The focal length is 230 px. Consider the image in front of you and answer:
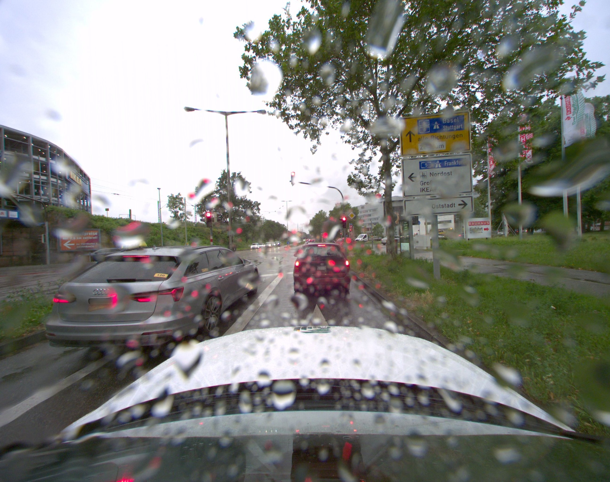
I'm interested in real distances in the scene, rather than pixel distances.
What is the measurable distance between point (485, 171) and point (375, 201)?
2970 mm

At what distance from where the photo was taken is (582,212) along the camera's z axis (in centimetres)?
3502

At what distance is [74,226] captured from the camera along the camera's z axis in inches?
1151

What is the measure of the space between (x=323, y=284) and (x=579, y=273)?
27.8 feet

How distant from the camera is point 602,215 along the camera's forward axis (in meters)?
7.72

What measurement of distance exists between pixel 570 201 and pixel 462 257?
110ft

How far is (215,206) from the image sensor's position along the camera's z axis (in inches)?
2303

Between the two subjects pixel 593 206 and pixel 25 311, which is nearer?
pixel 25 311

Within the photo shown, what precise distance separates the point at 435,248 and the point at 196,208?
62278 mm

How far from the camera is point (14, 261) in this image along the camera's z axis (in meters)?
26.3

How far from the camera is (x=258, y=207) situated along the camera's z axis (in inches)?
2605

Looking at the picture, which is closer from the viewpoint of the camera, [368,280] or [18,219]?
[368,280]

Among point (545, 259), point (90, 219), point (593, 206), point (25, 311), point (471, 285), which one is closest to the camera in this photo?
point (25, 311)

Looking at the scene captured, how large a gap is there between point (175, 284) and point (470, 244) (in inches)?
827

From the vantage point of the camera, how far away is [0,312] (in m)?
3.80

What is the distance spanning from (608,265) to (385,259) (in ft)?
23.1

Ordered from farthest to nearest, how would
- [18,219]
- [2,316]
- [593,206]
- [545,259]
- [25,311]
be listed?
[18,219], [545,259], [593,206], [25,311], [2,316]

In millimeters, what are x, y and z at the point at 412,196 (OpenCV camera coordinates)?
(3072, -1277, 6819)

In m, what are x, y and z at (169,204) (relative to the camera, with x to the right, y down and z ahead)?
(-27.37, -6.87, 44.67)

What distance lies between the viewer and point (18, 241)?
2663cm

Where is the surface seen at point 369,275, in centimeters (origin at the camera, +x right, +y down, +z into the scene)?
(223, 132, 848)

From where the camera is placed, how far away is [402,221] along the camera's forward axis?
6.99 m

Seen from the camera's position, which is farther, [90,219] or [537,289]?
[90,219]
